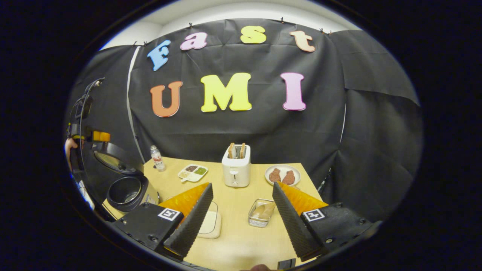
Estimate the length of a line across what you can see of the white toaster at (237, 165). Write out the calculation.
True span ≈ 12.1 cm
Endpoints: (222, 166), (250, 165)
Apparent span = √((250 - 222)² + (166 - 165)²) = 28 px
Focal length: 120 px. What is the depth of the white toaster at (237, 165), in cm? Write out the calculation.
Depth = focal length × true span / apparent span = 120 × 12.1 / 28 = 51.9 cm
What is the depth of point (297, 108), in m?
0.745
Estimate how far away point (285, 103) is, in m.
0.743
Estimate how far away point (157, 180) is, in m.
0.550
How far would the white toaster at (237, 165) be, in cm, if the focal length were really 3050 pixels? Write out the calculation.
Depth = focal length × true span / apparent span = 3050 × 12.1 / 28 = 1318.0 cm
